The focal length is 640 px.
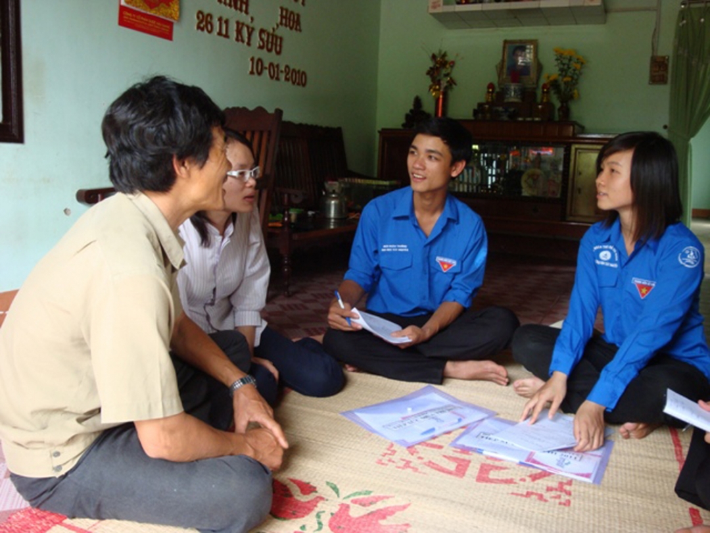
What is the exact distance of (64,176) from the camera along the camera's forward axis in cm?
310

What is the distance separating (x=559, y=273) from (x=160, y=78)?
453 cm

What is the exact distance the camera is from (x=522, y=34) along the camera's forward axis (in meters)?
6.13

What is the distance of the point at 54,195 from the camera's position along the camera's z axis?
10.0 feet

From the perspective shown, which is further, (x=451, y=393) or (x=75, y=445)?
(x=451, y=393)

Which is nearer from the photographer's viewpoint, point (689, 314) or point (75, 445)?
point (75, 445)

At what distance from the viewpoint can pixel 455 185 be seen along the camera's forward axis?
616cm

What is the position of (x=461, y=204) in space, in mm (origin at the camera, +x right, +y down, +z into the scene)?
(426, -248, 2562)

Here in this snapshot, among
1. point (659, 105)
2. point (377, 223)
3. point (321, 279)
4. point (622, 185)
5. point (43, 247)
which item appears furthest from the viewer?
point (659, 105)

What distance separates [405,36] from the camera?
655cm

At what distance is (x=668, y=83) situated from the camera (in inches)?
226

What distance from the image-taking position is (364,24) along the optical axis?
20.4ft

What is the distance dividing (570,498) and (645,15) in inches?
214

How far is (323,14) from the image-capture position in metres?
5.34

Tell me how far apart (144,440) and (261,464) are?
0.94ft

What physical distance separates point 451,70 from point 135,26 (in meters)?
3.77

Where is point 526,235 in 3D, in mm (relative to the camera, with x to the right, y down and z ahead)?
(1623, -295, 6070)

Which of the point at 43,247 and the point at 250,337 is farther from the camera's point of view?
the point at 43,247

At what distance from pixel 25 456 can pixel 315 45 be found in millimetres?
4615

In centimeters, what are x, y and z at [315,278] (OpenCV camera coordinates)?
(-28, 8, 457)

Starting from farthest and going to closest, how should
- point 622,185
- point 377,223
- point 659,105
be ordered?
1. point 659,105
2. point 377,223
3. point 622,185

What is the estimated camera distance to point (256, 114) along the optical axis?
12.2 feet

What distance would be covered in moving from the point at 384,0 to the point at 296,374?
549 centimetres
